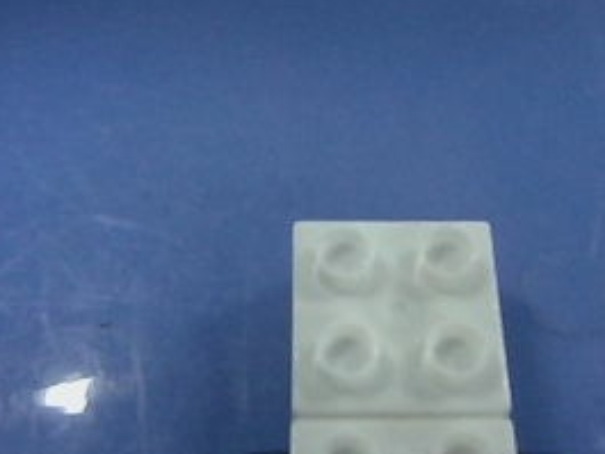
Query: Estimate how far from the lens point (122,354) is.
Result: 18.2 centimeters
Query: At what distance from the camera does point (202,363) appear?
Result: 18.1 centimeters
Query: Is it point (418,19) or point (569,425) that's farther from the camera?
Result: point (418,19)
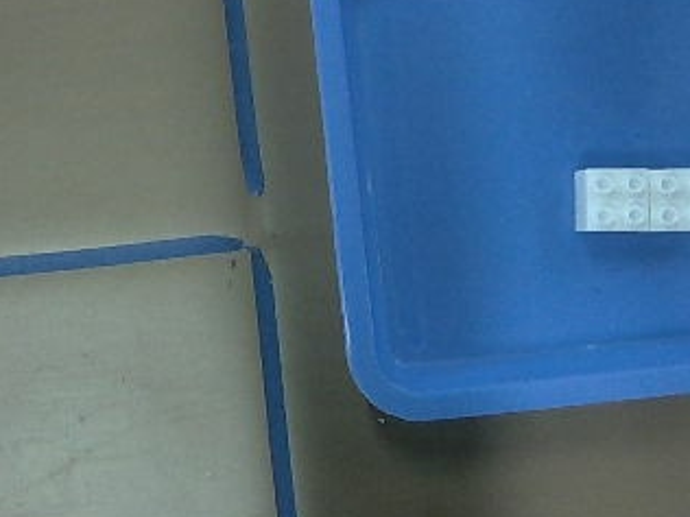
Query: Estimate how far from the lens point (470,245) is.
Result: 53.9 centimeters
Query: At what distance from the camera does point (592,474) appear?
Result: 54.9 centimeters
